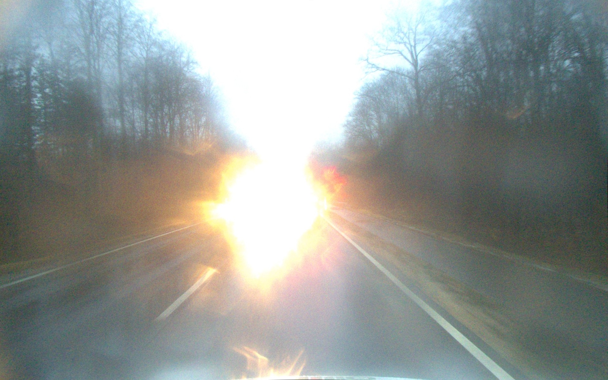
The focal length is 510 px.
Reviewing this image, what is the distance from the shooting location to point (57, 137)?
22.8m

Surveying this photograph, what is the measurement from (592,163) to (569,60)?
11.4 feet

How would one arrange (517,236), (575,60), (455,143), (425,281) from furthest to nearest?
(455,143)
(517,236)
(575,60)
(425,281)

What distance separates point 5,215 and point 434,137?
85.7 ft

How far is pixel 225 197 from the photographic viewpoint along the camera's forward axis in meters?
43.4

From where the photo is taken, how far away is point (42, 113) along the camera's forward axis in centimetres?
2388

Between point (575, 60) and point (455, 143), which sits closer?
point (575, 60)

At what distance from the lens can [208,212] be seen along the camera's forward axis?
54067mm

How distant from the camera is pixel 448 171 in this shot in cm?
3207

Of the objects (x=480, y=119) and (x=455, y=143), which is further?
(x=455, y=143)

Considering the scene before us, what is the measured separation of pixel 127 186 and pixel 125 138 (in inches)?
147

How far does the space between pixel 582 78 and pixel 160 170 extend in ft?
110

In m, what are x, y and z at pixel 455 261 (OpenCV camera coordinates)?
(3.51, 1.70, 12.26)

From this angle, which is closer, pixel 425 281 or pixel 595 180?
pixel 425 281

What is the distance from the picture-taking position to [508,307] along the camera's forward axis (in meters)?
7.41

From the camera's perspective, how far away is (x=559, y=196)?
18.0 meters

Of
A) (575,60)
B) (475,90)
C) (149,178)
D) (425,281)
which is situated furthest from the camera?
(149,178)

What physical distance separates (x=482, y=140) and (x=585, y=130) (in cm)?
494

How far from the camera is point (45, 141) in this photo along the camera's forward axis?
70.4 feet

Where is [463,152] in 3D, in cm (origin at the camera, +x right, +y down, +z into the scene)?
(870, -185, 2879)

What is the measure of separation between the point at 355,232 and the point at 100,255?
33.0 feet

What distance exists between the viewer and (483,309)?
7124mm

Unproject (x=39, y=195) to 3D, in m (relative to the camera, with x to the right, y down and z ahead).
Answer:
(-11.43, 0.35, 21.68)
